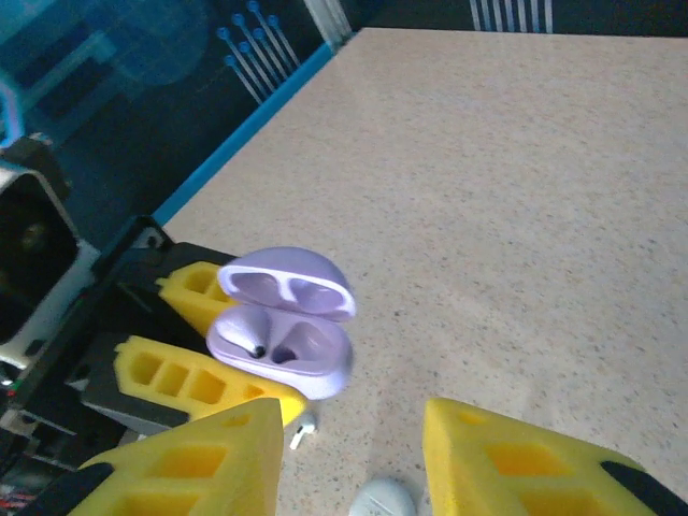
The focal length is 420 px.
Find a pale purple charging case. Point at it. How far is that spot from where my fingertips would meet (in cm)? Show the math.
Where the fingertips would meet: pixel (351, 418), depth ≈ 9.3 cm
Pale purple charging case: pixel (292, 290), depth ≈ 13.7 cm
Ahead = object depth - fingertip depth = 13.7 - 9.3 = 4.4 cm
Right of the fingertips ≈ -1.9 cm
Down from the fingertips ≈ -2.5 cm
Total distance = sqrt(ahead^2 + right^2 + down^2) = sqrt(4.4^2 + (-1.9)^2 + (-2.5)^2) = 5.4 cm
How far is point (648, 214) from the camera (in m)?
0.354
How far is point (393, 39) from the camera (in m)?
0.714
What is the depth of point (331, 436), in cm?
36.6
